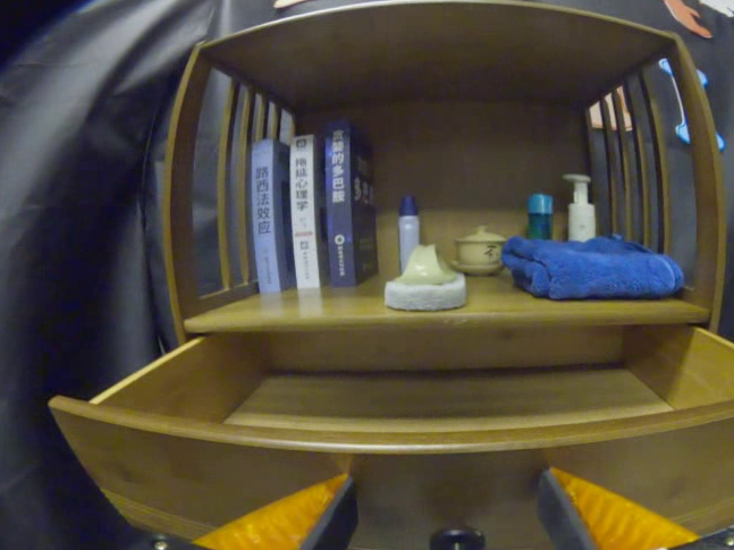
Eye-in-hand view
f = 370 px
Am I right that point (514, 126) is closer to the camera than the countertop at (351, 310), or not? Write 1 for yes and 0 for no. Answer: 0
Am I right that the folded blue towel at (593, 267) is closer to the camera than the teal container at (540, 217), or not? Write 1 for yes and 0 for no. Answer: 1
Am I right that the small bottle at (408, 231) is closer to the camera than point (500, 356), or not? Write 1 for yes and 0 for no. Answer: 0
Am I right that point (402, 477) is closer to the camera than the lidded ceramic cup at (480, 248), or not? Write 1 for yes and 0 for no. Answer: 1
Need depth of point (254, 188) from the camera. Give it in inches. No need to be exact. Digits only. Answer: 20
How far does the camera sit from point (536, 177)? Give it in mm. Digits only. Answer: 598
